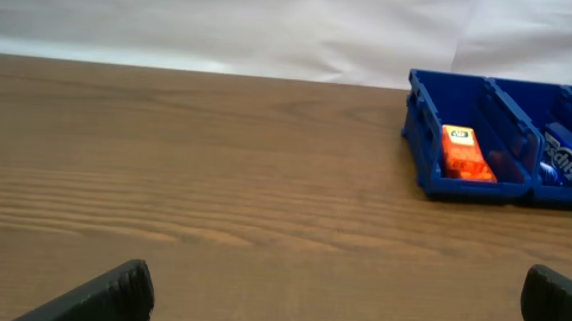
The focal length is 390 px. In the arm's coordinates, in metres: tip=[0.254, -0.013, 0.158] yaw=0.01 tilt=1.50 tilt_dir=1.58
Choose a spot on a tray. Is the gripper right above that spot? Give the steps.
Tray: at (425, 151)
Spot straight below the gripper: below the image
Gap right in the image ≈ 0.094 m
Gap up in the image ≈ 0.279 m
Image right, in the arm's axes = (cos(yaw), sin(yaw)) = (cos(0.01), sin(0.01)) = (1.000, 0.010)
Image up, in the arm's axes = (-sin(yaw), cos(yaw)) = (-0.010, 1.000)
Move = gap right × image right + gap up × image up = 0.094 × (1.000, 0.010) + 0.279 × (-0.010, 1.000) = (0.091, 0.280) m
Target = tip + move = (0.254, -0.013) + (0.091, 0.280) = (0.345, 0.267) m
Length of the move = √(0.091² + 0.280²) = 0.294 m
Lined up (within 0.02 m)? 0.294 ≥ 0.02, so no
